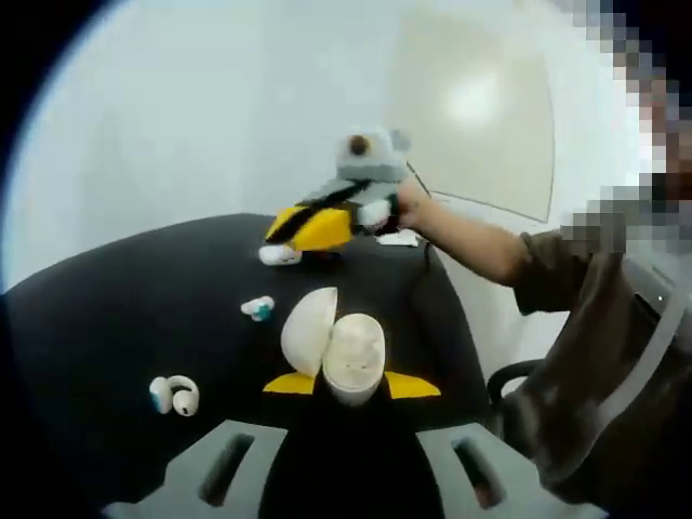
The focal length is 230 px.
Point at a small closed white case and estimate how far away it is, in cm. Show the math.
Location: (277, 256)
Edges: (258, 254), (301, 254)
Span in the image = 301 - 258 = 43 px
Real span: about 5.7 cm
Depth = focal length * real span / span in the image = 230 * 5.7 / 43 = 30.5 cm
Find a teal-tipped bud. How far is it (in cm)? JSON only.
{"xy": [261, 310], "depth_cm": 16.9}
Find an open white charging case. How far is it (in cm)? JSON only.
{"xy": [341, 348], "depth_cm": 10.2}
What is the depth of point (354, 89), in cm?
56.2
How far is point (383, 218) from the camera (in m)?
0.22
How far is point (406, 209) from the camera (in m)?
0.27
